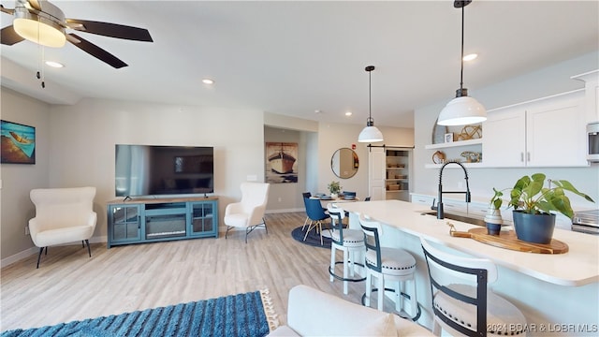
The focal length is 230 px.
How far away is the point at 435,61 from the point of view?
264 cm

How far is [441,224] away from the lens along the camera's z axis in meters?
1.80

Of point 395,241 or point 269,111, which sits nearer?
point 395,241

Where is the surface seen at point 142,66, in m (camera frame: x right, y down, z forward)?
(-1.88, -1.22, 2.79)

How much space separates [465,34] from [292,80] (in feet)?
6.40

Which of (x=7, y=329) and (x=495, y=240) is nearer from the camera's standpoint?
(x=495, y=240)

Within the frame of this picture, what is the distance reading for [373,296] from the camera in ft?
7.70

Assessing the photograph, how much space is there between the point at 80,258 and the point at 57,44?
305 centimetres

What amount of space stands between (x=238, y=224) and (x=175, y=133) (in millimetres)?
2174

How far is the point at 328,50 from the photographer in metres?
2.38

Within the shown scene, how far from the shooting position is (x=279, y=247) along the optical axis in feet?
12.6

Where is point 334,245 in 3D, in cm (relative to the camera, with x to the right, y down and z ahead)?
(39, 85, 255)

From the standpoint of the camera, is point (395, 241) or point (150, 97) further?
point (150, 97)

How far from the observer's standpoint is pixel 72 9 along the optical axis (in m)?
1.80

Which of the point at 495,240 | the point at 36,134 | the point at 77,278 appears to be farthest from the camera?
the point at 36,134

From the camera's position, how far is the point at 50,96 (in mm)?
3484

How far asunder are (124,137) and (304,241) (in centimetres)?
380

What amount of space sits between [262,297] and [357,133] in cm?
532

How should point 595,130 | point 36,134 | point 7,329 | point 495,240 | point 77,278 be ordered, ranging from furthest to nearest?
point 36,134 > point 77,278 > point 595,130 > point 7,329 > point 495,240

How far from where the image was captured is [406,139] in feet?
23.2

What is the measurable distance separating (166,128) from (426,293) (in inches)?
188

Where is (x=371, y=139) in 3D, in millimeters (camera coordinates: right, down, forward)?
(963, -397, 3119)

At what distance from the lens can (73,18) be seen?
6.38 feet
